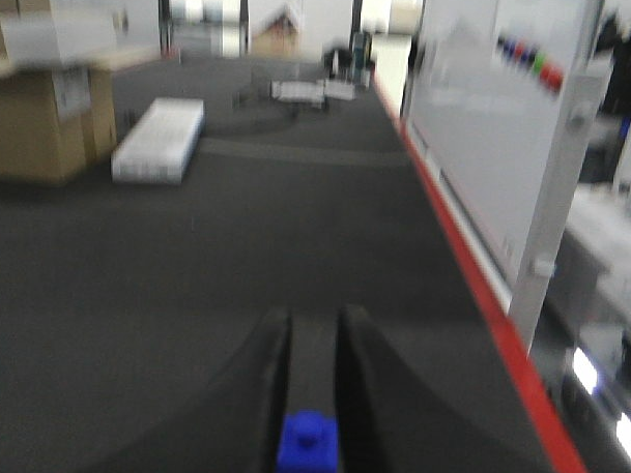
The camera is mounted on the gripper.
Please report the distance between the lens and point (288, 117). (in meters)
1.705
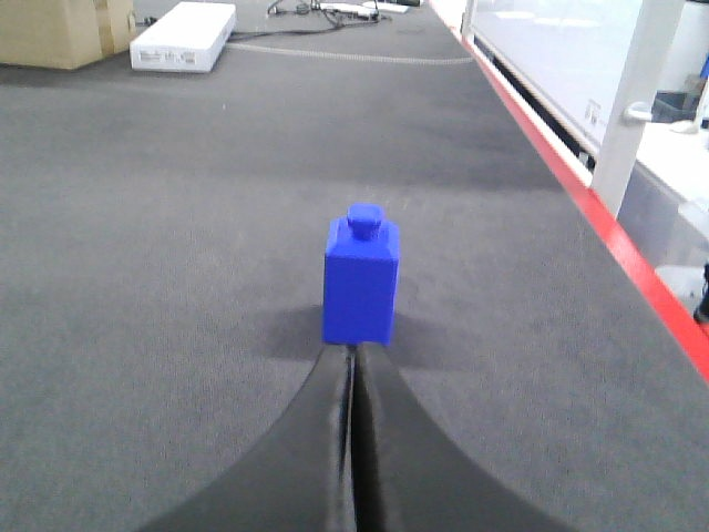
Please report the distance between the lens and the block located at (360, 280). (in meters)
0.345
